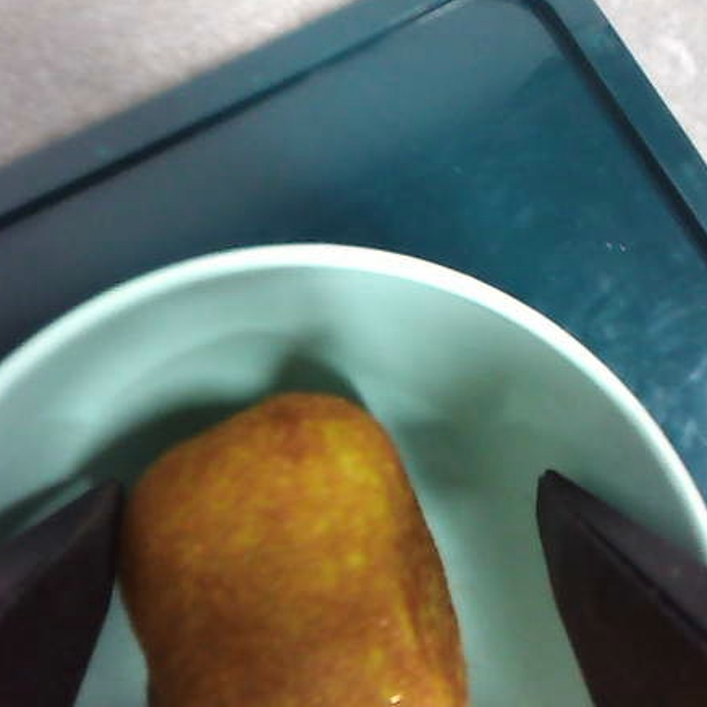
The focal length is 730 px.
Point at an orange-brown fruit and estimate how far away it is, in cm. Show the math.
Position in the image: (290, 554)
Edge pixels: (122, 550), (436, 550)
Apparent size = 436 − 122 = 314 px
True size ≈ 4.9 cm
Depth = focal length × true size ÷ apparent size = 730 × 4.9 ÷ 314 = 11.4 cm
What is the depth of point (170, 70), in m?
0.17
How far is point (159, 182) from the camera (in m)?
0.17
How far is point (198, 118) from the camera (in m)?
0.17
